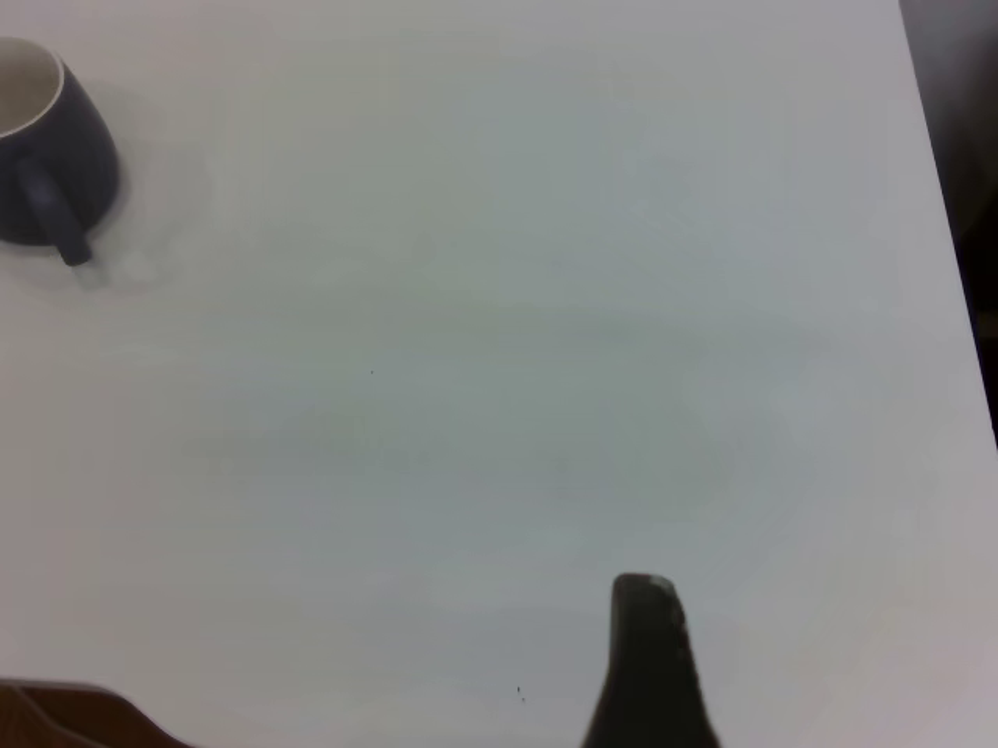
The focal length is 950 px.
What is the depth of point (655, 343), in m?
0.547
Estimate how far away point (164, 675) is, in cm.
45.5
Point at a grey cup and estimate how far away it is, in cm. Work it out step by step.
Position in the image: (53, 148)
Opposite edges: (60, 59), (60, 254)
Apparent span = 254 − 59 = 195 px
Real span ≈ 10.5 cm
Depth = focal length × real span / apparent span = 950 × 10.5 / 195 = 51.2 cm
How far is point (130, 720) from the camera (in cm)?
44.7
